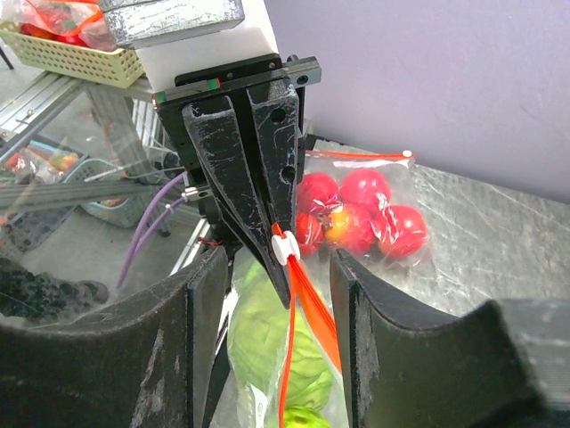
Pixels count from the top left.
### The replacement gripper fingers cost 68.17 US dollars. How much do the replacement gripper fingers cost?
68.17 US dollars

### How far past the fingertips, in the pointing direction, is the white slider at (286, 246)?
1.8 centimetres

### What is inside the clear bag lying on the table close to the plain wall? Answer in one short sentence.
Several round, reddish pieces of produce are in the bag.

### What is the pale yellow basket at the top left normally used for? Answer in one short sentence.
It is normally used for holding or carrying items.

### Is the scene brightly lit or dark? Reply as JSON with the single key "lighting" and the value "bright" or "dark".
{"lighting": "bright"}

